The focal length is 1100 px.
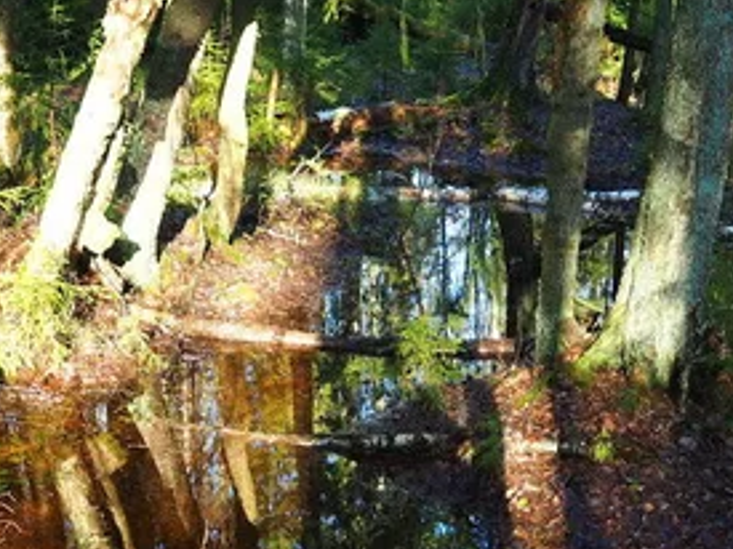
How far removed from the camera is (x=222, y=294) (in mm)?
12093

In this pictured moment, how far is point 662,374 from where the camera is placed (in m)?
8.37

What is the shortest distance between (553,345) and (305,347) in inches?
107

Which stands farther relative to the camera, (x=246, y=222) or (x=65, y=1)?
(x=65, y=1)

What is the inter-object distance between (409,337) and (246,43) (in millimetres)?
4236

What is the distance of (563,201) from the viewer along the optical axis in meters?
8.66

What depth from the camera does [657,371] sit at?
8.38 m

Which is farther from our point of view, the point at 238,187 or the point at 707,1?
the point at 238,187

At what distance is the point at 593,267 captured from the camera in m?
14.1

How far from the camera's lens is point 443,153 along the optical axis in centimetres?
1958

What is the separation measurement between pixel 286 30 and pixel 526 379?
11105mm

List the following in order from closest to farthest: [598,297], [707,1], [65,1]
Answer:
[707,1]
[598,297]
[65,1]

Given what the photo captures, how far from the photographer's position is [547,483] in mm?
7843

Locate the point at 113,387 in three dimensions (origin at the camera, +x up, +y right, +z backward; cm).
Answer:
(-103, -230, -988)

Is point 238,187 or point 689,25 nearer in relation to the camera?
point 689,25

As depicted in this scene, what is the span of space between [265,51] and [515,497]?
12493mm

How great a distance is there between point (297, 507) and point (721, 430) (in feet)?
10.3

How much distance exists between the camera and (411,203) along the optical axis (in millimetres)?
16944

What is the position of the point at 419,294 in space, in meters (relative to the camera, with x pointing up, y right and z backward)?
(-0.24, 0.62, -13.10)

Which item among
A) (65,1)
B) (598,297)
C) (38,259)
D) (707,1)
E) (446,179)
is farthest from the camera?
(65,1)

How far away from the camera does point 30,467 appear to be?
813 centimetres

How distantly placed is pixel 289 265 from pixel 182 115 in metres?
2.49

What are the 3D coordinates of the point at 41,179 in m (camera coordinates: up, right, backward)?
(1.10, -3.79, -12.73)
